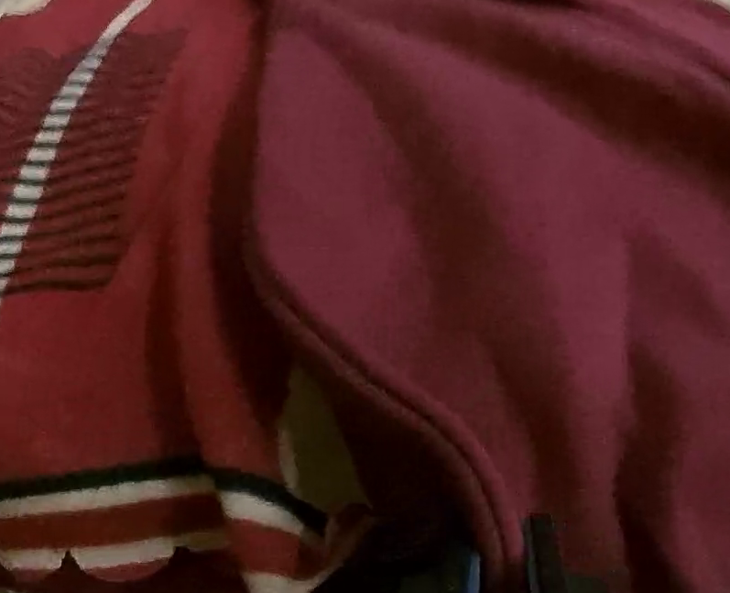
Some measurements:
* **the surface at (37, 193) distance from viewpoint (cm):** 19.0
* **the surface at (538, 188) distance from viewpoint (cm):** 18.5
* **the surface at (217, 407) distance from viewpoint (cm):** 14.7
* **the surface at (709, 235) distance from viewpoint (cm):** 19.0
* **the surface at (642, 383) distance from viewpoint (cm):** 16.1
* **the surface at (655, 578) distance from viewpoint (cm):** 13.7
